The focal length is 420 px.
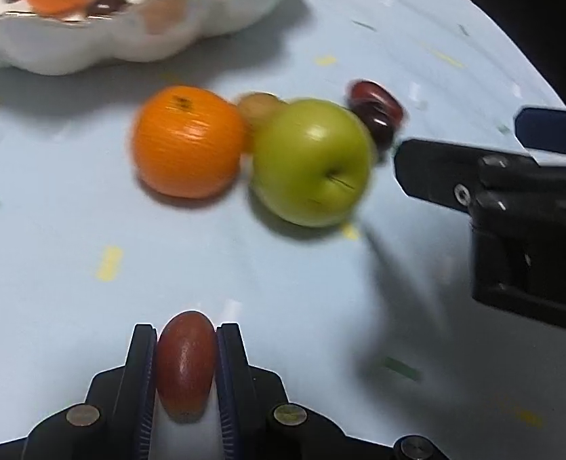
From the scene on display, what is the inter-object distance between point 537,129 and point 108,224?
0.18m

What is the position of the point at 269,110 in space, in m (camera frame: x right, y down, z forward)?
(-0.005, -0.050, 0.172)

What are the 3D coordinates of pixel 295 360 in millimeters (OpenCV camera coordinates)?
(6, 45, 140)

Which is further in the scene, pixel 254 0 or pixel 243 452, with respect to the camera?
pixel 254 0

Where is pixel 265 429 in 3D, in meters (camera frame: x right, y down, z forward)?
(-0.002, 0.038, 0.075)

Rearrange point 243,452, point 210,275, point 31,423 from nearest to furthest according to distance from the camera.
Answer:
point 243,452
point 31,423
point 210,275

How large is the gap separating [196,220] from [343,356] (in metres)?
0.08

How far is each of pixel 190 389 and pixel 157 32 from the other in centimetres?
14.1

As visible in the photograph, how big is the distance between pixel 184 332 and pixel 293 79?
0.16m

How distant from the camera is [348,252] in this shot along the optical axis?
16.6cm

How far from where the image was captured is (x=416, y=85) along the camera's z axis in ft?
0.77

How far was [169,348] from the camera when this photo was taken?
107 millimetres

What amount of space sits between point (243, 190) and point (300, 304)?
0.05 metres

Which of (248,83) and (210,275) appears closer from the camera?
(210,275)

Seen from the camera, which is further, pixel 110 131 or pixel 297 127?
pixel 110 131

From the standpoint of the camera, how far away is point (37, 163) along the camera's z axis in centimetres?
16.1

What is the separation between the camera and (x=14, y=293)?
0.13 m

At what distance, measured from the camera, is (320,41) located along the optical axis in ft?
0.80

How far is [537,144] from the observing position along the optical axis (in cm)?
15.5

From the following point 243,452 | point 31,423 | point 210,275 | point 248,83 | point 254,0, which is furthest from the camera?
point 248,83

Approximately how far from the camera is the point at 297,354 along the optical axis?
0.14 m

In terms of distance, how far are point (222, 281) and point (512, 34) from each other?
2.530 feet

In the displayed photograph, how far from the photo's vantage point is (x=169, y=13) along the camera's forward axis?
149 mm
